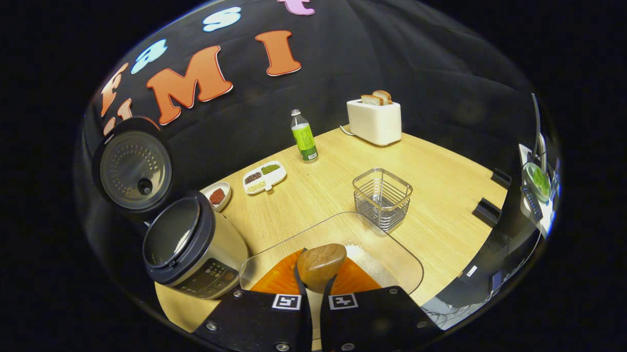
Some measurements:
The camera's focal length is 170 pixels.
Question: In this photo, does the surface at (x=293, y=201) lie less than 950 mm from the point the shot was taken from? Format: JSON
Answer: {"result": true}

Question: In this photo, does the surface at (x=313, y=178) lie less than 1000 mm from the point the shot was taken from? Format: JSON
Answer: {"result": true}

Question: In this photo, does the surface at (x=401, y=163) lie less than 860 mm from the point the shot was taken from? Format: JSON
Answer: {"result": true}

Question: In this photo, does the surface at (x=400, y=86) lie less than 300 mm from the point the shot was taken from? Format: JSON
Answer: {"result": false}

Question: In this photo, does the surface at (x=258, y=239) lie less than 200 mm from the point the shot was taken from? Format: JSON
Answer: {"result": false}

